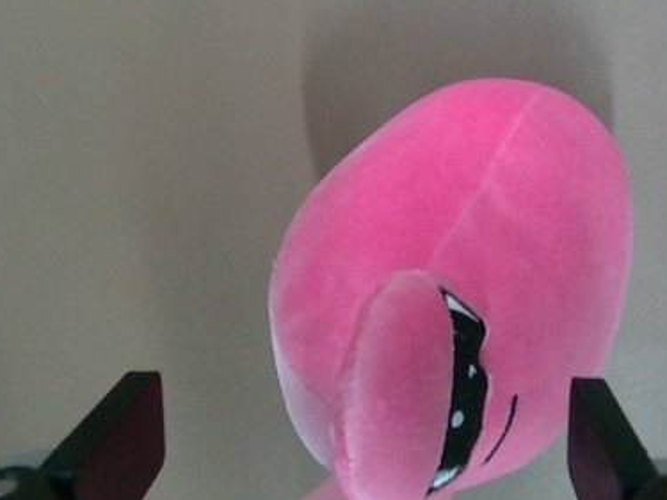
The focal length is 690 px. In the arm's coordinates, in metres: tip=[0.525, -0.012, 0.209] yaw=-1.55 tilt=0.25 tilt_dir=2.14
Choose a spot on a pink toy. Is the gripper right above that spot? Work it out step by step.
Pink toy: pixel (514, 274)
Where the gripper would land: (370, 412)
Error right in the picture ≈ 0.030 m
Error up in the picture ≈ 0.009 m
Picture right, in the arm's axes = (cos(yaw), sin(yaw)) = (cos(-1.55), sin(-1.55)) = (0.021, -1.000)
Picture up, in the arm's axes = (-sin(yaw), cos(yaw)) = (1.000, 0.021)
Move = error right × picture right + error up × picture up = 0.030 × (0.021, -1.000) + 0.009 × (1.000, 0.021) = (0.010, -0.030) m
New position = tip + move = (0.525, -0.012) + (0.010, -0.030) = (0.535, -0.042) m
Length of the move = √(0.010² + (-0.030)²) = 0.032 m
Lined up (within 0.02 m)? 0.032 ≥ 0.02, so no
